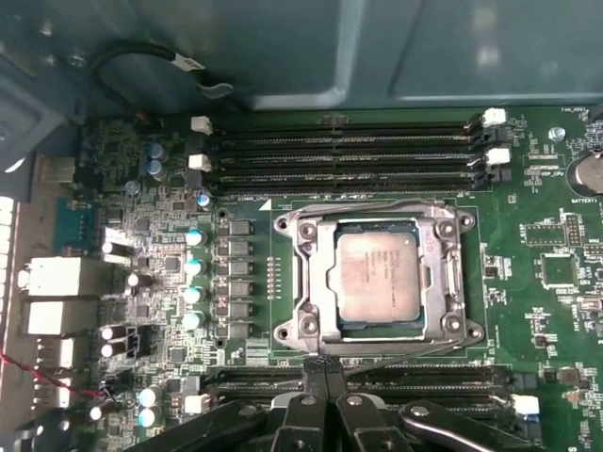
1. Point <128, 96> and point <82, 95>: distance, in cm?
2.3 cm.
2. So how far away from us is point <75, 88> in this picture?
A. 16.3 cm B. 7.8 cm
A.
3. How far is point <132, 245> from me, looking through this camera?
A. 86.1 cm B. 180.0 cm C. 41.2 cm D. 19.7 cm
D.
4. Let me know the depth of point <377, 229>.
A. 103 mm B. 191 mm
B.
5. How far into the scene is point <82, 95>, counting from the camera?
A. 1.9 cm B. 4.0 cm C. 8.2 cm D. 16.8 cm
D.
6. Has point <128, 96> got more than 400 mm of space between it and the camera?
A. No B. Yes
A.
